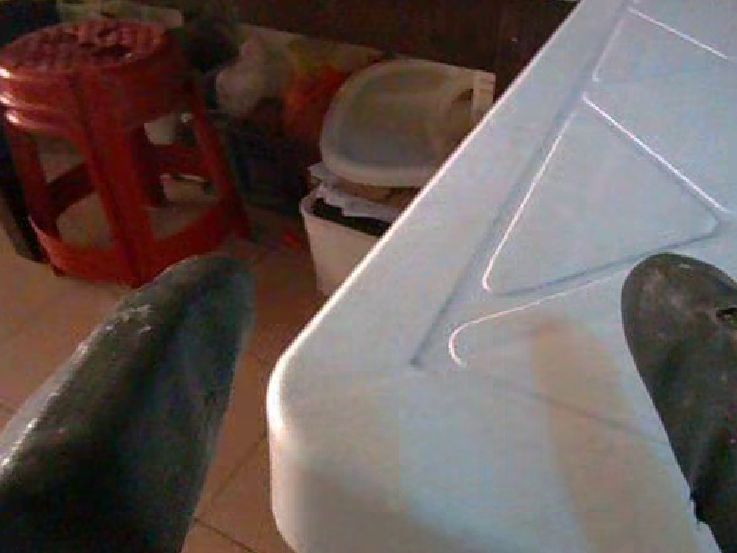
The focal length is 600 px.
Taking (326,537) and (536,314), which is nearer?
(326,537)

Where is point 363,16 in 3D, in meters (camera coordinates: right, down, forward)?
(-0.005, -0.236, 0.533)

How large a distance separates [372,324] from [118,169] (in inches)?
34.95

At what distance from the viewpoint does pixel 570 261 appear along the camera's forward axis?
0.528 ft

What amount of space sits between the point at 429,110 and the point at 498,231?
904 millimetres

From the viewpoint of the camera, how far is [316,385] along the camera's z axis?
125mm

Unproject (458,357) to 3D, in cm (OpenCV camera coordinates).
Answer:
(2.0, 1.8, 13.3)

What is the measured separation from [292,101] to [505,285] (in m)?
1.031

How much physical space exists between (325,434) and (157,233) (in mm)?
1148

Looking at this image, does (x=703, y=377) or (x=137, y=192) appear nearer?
(x=703, y=377)

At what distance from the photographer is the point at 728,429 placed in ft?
0.227

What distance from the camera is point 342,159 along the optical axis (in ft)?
3.088

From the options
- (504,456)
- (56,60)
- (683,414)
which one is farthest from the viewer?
(56,60)

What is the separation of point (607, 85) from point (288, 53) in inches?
36.95

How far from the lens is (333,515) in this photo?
0.383 feet

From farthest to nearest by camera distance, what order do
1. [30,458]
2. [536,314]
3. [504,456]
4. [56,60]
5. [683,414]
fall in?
[56,60]
[536,314]
[504,456]
[683,414]
[30,458]

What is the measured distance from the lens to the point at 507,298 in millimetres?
148

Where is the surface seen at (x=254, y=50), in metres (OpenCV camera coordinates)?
(-0.217, -0.432, 1.135)

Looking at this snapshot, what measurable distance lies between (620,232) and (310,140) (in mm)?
985

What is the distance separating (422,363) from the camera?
0.430 ft

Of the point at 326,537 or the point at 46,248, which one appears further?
the point at 46,248

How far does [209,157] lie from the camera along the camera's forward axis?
1069 millimetres

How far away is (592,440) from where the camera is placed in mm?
116
